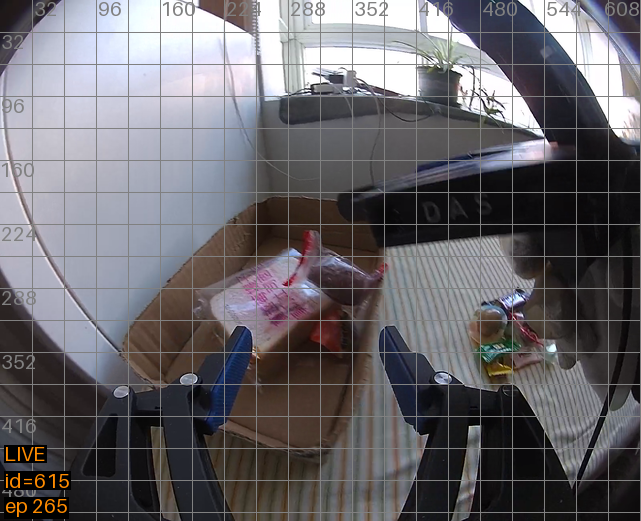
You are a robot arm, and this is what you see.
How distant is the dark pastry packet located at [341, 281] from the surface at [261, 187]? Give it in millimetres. Estimated: 497 millimetres.
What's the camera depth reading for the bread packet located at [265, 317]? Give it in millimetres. The camera is 185 millimetres from the bread packet located at [265, 317].
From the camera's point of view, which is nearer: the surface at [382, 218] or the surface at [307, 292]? the surface at [382, 218]
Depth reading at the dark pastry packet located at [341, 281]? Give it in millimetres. 183 millimetres.
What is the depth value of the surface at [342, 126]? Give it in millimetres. That's 566 millimetres.
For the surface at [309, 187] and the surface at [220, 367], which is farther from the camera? The surface at [309, 187].
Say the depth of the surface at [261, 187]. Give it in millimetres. 604 millimetres.
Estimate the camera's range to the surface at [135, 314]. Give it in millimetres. The camera is 190 millimetres from the surface at [135, 314].
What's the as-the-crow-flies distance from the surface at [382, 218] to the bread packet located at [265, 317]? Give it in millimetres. Estimated: 134 millimetres.
